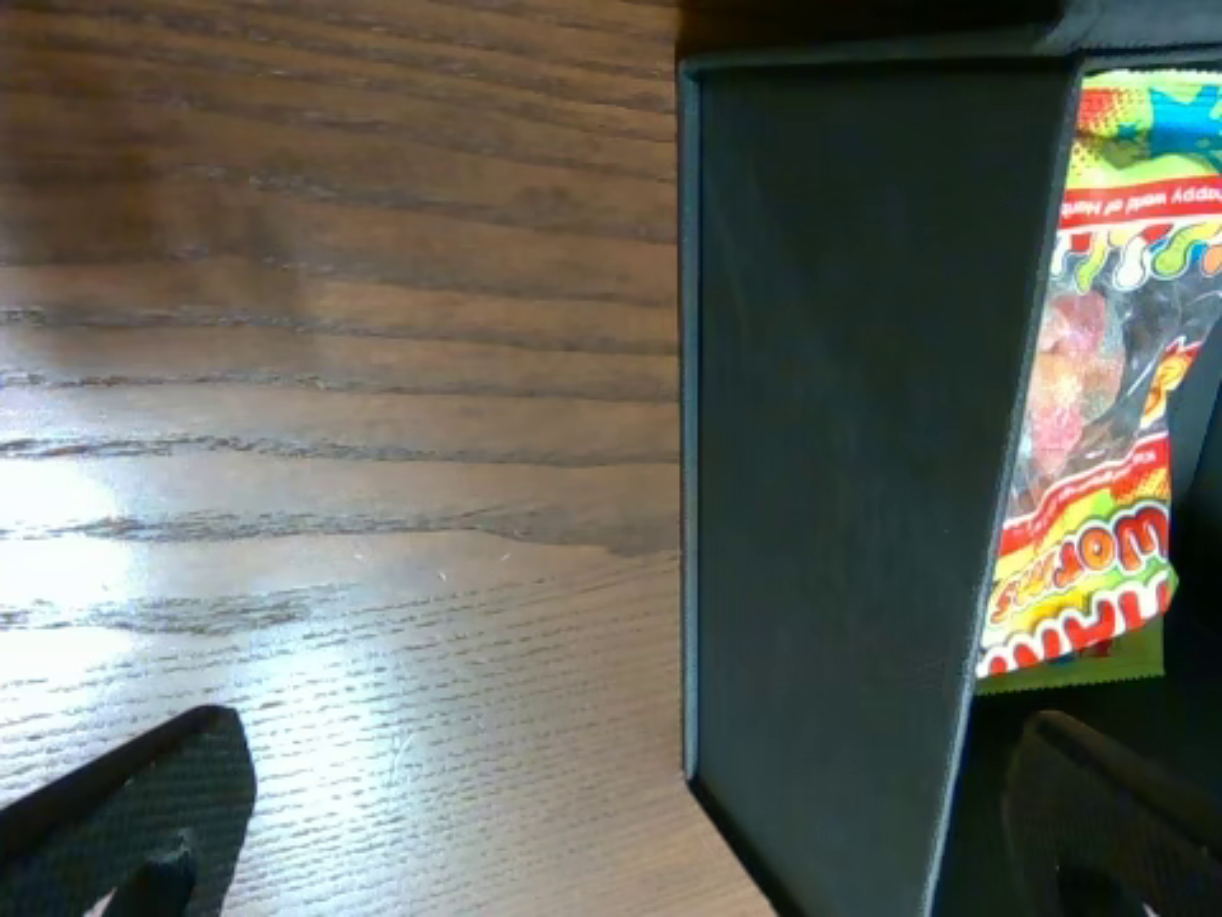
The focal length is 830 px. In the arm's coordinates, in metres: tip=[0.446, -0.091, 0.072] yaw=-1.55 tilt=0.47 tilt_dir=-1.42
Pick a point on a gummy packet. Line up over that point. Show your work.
Gummy packet: at (1172, 126)
Spot straight below the gripper: (432, 487)
Gap right in the picture: about 0.164 m
Gap up in the picture: about 0.068 m
Picture right, in the arm's axes = (cos(yaw), sin(yaw)) = (cos(-1.55), sin(-1.55)) = (0.021, -1.000)
Picture up, in the arm's axes = (-sin(yaw), cos(yaw)) = (1.000, 0.021)
Move = gap right * picture right + gap up * picture up = 0.164 * (0.021, -1.000) + 0.068 * (1.000, 0.021) = (0.071, -0.163) m
New position = tip + move = (0.446, -0.091) + (0.071, -0.163) = (0.517, -0.254) m
Length of the move = sqrt(0.071^2 + (-0.163)^2) = 0.178 m
Already lined up (within 0.02 m)? 0.178 >= 0.02, so no
